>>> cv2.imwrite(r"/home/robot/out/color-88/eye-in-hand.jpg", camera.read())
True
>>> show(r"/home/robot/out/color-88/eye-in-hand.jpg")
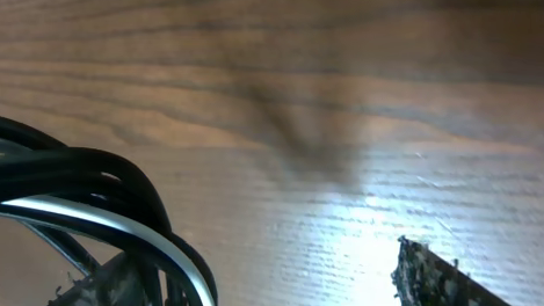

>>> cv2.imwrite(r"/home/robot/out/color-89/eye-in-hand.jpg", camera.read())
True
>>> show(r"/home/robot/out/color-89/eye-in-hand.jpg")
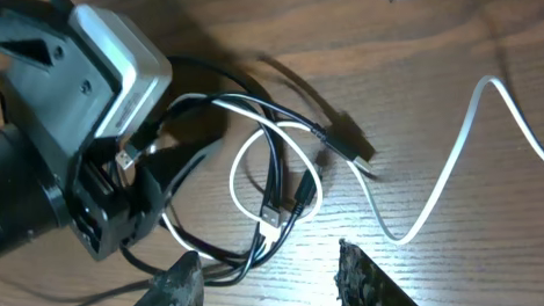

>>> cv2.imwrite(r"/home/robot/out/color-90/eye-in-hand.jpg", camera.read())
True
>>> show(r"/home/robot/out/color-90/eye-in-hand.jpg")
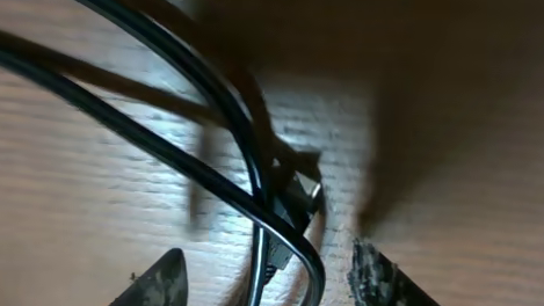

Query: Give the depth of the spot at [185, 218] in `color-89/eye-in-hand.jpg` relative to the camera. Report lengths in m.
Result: I'd say 0.293m.
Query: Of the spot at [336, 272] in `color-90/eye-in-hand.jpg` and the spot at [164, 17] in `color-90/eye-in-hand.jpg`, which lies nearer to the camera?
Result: The spot at [164, 17] in `color-90/eye-in-hand.jpg`, it seems.
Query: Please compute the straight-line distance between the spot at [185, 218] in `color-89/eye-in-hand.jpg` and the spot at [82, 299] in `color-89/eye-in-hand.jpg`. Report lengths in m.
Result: I'd say 0.154m.
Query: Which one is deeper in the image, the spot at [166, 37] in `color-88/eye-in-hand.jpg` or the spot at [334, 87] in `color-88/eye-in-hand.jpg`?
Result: I'd go with the spot at [166, 37] in `color-88/eye-in-hand.jpg`.
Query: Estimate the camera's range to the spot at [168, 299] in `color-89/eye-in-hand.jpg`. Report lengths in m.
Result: That's 0.076m.
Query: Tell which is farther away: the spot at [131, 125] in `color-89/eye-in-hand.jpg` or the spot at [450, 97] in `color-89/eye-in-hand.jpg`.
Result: That would be the spot at [450, 97] in `color-89/eye-in-hand.jpg`.
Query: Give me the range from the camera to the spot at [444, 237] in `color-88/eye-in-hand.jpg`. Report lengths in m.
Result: The depth is 0.152m.
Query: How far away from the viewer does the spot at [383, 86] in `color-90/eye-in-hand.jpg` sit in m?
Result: Close to 0.078m.
